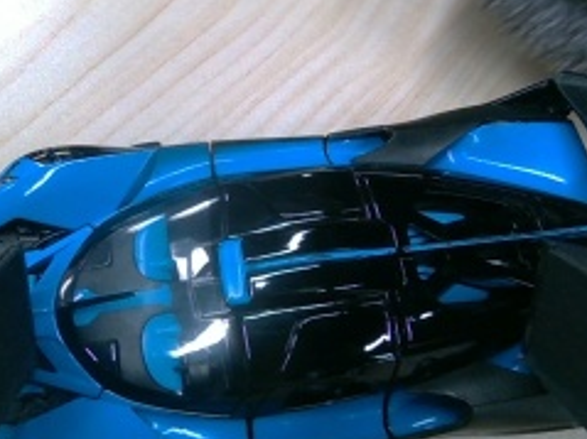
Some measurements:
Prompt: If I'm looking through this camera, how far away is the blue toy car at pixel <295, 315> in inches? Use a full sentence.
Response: The picture puts the blue toy car at pixel <295, 315> at a depth of 3.7 inches.

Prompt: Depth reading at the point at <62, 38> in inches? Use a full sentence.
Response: The distance from the camera to the point at <62, 38> is 5.7 inches.

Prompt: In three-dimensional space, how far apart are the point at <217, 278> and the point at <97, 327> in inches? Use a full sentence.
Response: The point at <97, 327> lies at a distance from the point at <217, 278> of about 0.9 inches.

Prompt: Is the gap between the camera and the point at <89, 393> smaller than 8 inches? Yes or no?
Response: yes

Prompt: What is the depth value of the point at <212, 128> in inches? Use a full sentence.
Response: In this image, the depth of the point at <212, 128> is roughly 5.5 inches.

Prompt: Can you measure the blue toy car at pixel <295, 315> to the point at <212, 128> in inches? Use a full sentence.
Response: Going straight from the blue toy car at pixel <295, 315> to the point at <212, 128> covers 2.6 inches.

